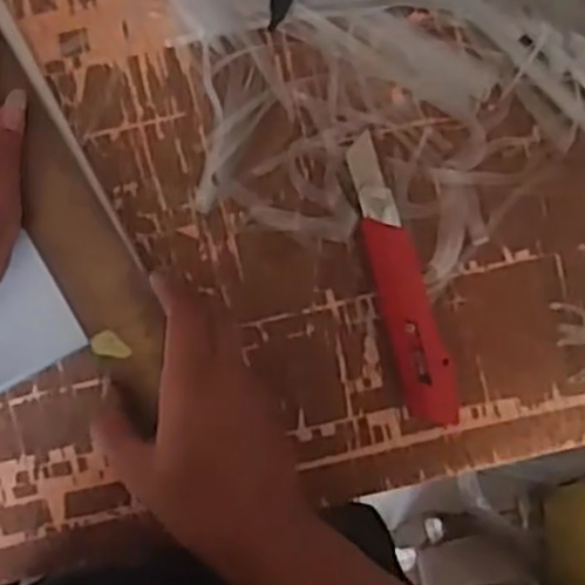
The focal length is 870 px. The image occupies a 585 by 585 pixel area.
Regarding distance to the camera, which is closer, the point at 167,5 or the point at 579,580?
the point at 167,5

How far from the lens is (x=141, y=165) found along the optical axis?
0.534 metres

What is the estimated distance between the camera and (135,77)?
1.743ft

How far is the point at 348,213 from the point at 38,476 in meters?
0.251

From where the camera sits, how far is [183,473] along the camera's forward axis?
1.530ft

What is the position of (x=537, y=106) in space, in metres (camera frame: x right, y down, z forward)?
(0.152, -0.117, 0.557)

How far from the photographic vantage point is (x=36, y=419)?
1.772ft

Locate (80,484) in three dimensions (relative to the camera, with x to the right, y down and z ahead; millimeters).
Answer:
(-132, 118, 544)

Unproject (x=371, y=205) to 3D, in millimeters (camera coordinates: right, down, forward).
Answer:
(46, -53, 532)

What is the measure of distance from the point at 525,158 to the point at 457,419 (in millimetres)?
166

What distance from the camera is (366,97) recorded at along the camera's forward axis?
0.541m

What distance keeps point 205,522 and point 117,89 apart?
26.1 cm

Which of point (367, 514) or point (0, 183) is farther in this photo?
point (367, 514)

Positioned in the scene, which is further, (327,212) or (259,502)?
(327,212)

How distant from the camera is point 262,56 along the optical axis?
0.531 metres

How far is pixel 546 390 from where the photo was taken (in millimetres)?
573

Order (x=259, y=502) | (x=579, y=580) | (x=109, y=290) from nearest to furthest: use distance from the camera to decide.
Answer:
(x=259, y=502) → (x=109, y=290) → (x=579, y=580)

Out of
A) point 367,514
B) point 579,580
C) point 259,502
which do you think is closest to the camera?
point 259,502

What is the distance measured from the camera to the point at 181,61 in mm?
531

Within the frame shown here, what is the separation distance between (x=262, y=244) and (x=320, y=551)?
0.181 metres

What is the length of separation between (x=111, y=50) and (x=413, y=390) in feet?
0.918

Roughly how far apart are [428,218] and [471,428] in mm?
134

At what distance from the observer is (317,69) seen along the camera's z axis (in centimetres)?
54.1
